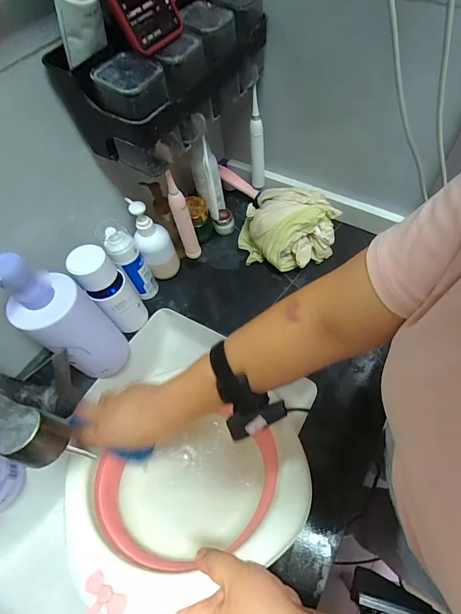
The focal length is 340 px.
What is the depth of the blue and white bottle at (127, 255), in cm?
54.8
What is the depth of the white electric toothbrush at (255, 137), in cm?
61.0
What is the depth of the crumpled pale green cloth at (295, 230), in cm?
62.1
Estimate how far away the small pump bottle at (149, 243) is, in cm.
56.5
